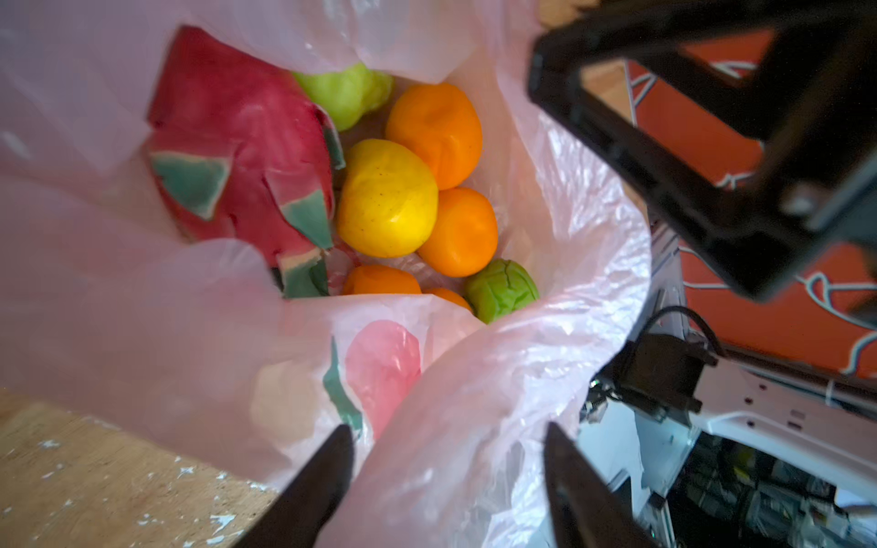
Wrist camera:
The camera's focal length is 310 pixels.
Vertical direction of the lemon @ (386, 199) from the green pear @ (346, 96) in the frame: down
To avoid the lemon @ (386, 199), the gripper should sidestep right.
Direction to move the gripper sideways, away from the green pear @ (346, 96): right.
